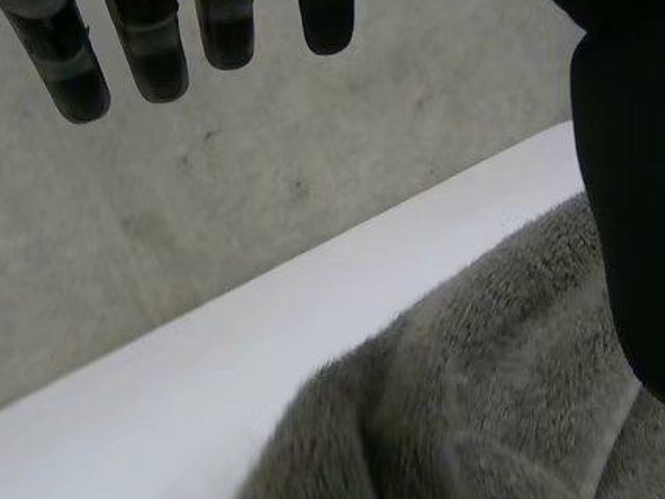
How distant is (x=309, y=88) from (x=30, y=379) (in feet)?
1.437

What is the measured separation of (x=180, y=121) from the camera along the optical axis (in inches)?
26.24

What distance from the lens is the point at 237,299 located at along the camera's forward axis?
26.72 inches

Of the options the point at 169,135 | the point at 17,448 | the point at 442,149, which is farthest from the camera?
the point at 442,149

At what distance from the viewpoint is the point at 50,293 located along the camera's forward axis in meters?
0.623

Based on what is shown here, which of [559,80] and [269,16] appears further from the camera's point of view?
[559,80]

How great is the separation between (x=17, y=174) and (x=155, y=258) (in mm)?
154

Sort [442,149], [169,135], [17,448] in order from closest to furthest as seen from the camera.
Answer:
[17,448], [169,135], [442,149]

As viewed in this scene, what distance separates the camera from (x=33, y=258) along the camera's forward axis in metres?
0.612

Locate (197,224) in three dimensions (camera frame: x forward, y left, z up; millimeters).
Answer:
(686, 148, 27)

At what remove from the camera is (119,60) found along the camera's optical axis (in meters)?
0.629

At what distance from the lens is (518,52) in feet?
2.869

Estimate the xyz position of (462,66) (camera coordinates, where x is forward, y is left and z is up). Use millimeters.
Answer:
(832, -174, 245)

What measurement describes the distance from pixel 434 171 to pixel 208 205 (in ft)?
1.022

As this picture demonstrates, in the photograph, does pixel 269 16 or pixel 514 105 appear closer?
pixel 269 16

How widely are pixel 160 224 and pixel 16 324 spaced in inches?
6.80

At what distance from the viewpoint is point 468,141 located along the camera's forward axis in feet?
2.789

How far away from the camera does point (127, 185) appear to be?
0.648 metres

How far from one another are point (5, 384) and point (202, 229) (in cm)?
25.2

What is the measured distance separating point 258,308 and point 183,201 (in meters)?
0.148

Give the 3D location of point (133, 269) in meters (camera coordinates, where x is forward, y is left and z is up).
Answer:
(0.659, 0.211, -0.022)

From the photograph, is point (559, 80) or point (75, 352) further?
point (559, 80)

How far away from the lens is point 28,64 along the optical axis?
59.6 centimetres
